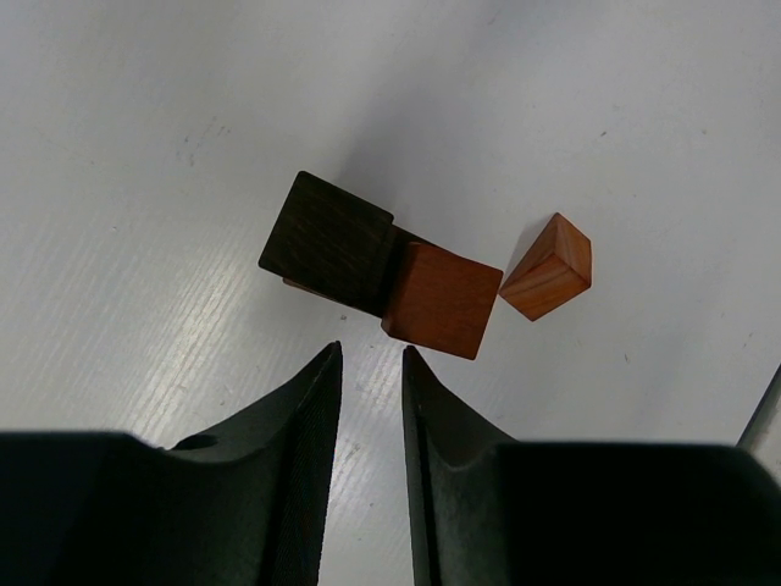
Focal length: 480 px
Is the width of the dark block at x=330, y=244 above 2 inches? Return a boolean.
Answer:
False
